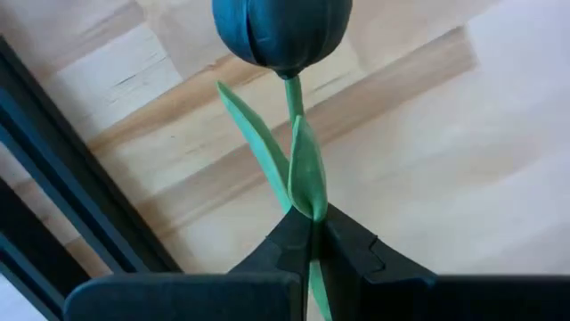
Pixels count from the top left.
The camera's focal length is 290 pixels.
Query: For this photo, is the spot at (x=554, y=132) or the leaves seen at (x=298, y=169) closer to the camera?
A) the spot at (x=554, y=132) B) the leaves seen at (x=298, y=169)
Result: B)
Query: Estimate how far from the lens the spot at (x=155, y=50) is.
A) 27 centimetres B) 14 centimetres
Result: B)
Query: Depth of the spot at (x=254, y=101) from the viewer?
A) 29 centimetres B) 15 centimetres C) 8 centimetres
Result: B)
